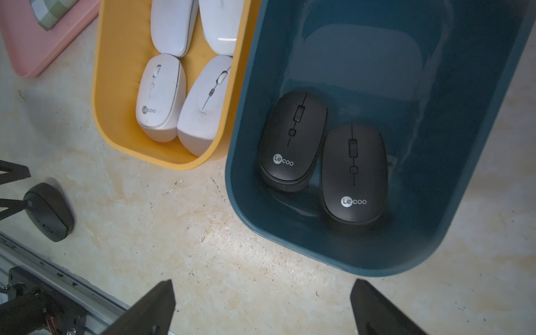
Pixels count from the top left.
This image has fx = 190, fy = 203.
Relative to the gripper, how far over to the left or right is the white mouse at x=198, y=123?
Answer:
left 75 millimetres
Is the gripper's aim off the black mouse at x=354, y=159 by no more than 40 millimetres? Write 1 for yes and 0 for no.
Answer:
0
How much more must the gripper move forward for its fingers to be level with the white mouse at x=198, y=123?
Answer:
146 millimetres
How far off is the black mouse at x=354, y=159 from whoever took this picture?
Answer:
165 millimetres
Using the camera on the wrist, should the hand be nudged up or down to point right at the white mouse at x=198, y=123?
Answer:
up
